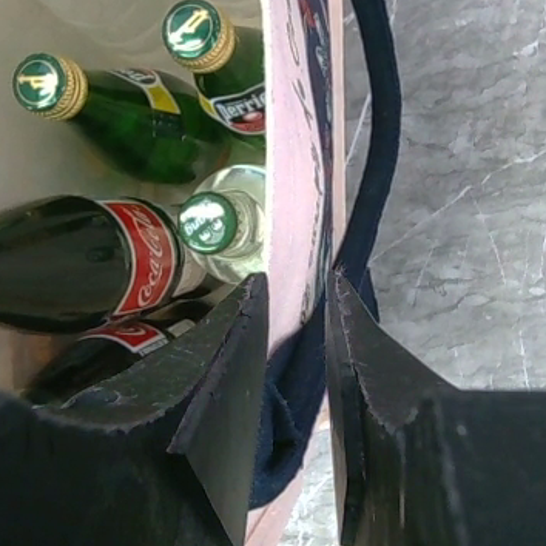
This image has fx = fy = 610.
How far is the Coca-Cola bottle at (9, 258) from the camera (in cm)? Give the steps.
Physical size ~ 4.5 cm
Edges: (8, 210), (11, 325)
Size in the image = sqrt((11 - 8)**2 + (325 - 210)**2) = 115 px
Depth = focal length * physical size / size in the image = 610 * 4.5 / 115 = 23.9 cm
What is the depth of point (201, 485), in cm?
8.1
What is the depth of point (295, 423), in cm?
18.2
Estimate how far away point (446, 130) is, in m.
0.411
